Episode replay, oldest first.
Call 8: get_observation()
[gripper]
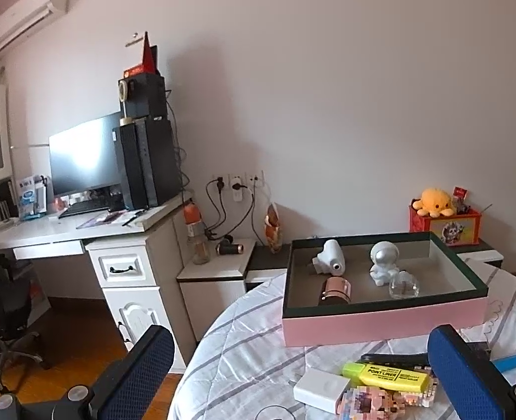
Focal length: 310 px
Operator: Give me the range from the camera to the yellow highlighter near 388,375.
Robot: 24.6 centimetres.
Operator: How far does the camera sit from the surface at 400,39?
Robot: 121.2 centimetres.
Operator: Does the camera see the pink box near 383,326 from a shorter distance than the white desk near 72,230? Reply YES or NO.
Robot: YES.
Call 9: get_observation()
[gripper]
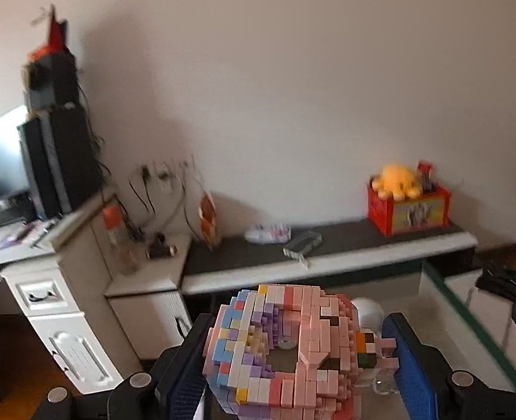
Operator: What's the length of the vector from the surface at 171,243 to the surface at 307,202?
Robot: 59.1 centimetres.
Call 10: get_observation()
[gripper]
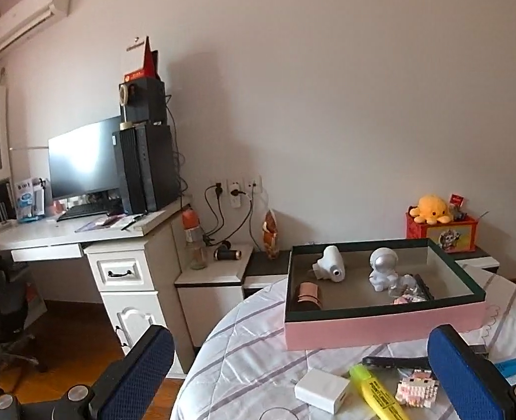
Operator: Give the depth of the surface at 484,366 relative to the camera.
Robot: 6.4 centimetres.
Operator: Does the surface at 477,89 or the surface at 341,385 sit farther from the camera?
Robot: The surface at 477,89.
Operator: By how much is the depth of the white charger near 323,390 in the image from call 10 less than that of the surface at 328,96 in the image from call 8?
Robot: 106.7 centimetres.
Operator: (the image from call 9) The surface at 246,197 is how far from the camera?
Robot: 127.0 centimetres.
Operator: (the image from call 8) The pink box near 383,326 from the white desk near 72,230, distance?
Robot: 122.0 centimetres.
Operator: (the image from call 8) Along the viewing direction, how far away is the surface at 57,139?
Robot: 139.3 centimetres.
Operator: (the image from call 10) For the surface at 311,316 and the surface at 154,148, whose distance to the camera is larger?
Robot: The surface at 154,148.
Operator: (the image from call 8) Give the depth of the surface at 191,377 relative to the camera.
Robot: 32.4 centimetres.
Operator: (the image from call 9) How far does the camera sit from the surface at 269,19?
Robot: 103.2 centimetres.
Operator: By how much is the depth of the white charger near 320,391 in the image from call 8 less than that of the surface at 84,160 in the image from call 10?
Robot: 113.3 centimetres.
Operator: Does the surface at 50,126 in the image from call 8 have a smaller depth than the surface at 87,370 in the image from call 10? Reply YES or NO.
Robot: NO.
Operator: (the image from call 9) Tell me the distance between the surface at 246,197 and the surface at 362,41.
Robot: 81.1 centimetres.
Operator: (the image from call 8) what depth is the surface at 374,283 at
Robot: 46.5 centimetres.
